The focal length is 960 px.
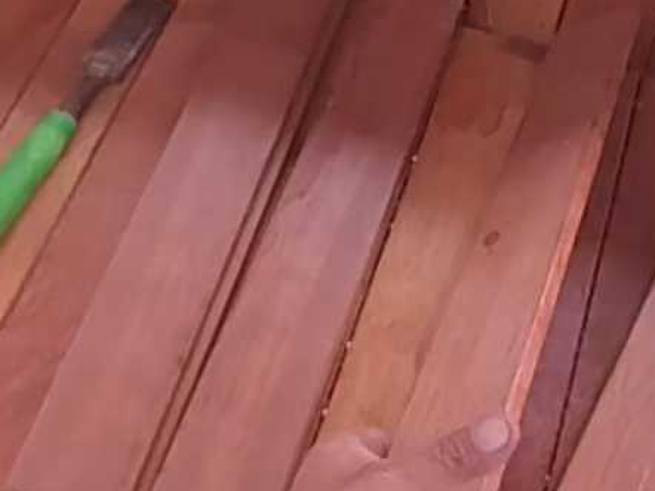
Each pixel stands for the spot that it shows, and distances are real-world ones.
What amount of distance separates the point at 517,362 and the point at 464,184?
206 millimetres

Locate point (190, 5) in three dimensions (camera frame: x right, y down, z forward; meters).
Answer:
(-0.097, -0.170, 0.708)

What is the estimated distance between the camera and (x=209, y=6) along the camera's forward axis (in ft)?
2.314

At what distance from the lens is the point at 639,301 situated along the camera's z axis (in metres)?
0.579

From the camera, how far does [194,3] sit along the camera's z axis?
0.709m

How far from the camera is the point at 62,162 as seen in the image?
2.088 ft

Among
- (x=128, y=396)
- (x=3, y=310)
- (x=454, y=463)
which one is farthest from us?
(x=3, y=310)

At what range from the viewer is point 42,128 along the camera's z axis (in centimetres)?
62.7

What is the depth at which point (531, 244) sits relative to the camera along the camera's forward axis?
0.515m

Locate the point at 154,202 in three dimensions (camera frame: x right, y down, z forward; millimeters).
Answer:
(-105, -25, 595)

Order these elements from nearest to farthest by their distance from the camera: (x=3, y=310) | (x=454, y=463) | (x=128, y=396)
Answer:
1. (x=454, y=463)
2. (x=128, y=396)
3. (x=3, y=310)

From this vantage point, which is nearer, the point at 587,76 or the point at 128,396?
the point at 128,396

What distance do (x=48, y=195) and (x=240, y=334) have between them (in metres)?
0.173

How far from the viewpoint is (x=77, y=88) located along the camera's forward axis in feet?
2.158

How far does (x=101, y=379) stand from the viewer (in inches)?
20.94

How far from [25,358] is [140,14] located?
0.888 ft

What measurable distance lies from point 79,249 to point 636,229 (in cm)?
35.5

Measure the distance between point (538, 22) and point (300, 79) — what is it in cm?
17.5

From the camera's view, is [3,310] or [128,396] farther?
[3,310]

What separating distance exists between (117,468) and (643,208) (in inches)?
14.42

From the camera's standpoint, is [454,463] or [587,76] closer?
[454,463]

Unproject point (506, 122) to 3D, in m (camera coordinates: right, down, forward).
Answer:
(0.123, -0.083, 0.661)

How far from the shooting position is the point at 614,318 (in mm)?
576
